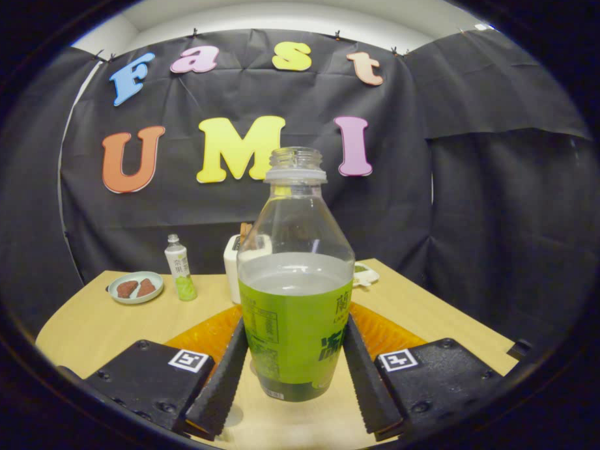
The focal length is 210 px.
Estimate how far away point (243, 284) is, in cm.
9.7
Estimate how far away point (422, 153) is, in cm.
88.5
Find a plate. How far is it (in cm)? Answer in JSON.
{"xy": [143, 275], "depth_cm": 58.8}
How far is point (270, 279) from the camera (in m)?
0.09
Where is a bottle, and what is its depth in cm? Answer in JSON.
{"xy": [296, 275], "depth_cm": 8.9}
